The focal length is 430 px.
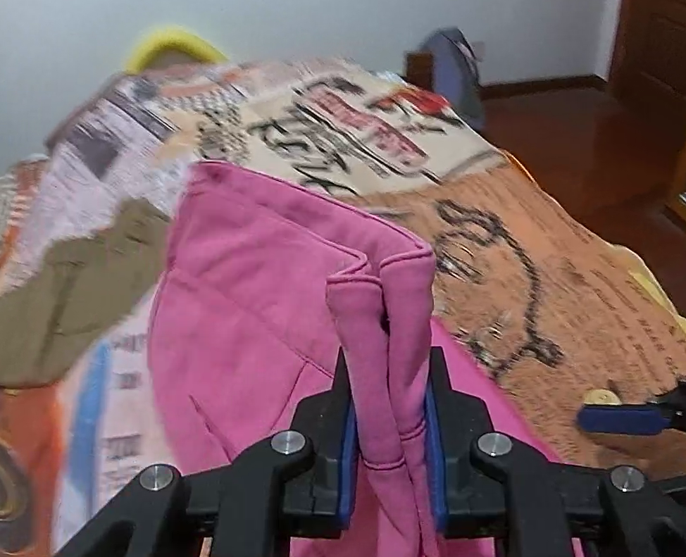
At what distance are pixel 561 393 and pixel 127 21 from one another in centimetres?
155.8

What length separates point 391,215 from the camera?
42.5cm

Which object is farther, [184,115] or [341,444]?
[184,115]

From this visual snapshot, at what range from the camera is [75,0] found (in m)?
1.01

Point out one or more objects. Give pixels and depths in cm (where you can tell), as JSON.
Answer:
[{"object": "quilt", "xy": [567, 277], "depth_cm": 35.8}, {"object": "bright pink fabric pants", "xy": [278, 305]}]

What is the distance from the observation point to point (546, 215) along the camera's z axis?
43.0 centimetres

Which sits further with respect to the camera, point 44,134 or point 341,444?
point 44,134

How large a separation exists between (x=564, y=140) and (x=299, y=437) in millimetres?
1843

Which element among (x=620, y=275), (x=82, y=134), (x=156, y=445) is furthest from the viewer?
(x=82, y=134)

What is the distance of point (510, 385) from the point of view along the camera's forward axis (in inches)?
10.75

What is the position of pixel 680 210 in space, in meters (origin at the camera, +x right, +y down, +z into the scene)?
(1.117, -0.212, 1.110)

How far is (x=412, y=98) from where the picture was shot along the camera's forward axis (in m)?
0.64

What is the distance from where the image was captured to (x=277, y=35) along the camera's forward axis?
1364 millimetres

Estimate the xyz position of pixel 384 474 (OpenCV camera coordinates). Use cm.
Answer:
(0.9, 4.9, 10.0)

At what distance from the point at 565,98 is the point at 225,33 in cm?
164.3

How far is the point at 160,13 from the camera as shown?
3.818 ft

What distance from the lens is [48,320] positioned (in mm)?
408

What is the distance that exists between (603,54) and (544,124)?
74.9 centimetres
